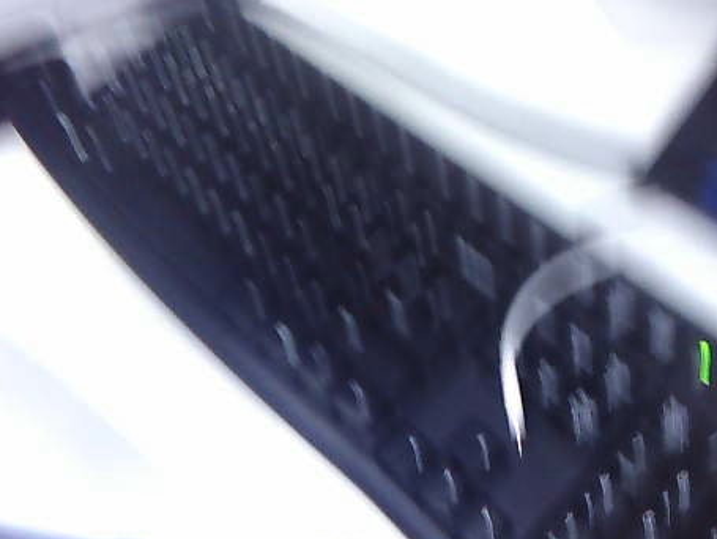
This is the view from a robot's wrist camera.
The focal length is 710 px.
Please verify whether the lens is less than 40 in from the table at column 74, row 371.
Yes.

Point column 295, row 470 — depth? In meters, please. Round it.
0.32 m.

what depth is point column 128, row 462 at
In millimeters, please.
344 mm.

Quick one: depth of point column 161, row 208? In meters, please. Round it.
0.38 m.

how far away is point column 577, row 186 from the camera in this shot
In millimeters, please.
356 mm.

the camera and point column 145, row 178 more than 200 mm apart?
Yes.

